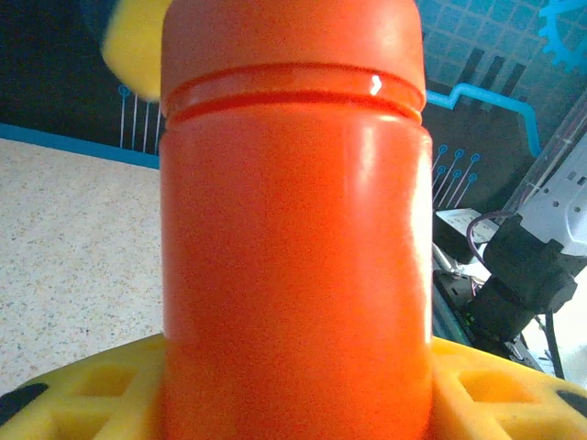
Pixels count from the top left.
Of pixel (334, 293) and pixel (560, 155), nearest the camera position is pixel (334, 293).
As the crow flies, pixel (138, 235) to the orange bottle at (293, 257) is 16.4 inches.
From the lens, the orange bottle at (293, 257) is about 1.9 inches away.
From where the picture was taken, pixel (448, 42) is about 22.2 inches away.
